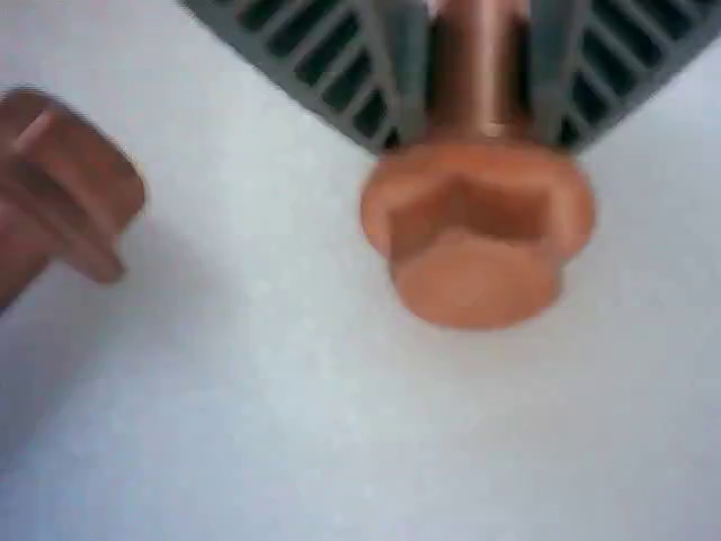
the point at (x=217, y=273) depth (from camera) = 12 cm
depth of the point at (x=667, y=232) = 11 cm
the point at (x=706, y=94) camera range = 10 cm
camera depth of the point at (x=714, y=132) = 10 cm
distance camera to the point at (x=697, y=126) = 10 cm
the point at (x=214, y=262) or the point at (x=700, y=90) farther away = The point at (x=214, y=262)
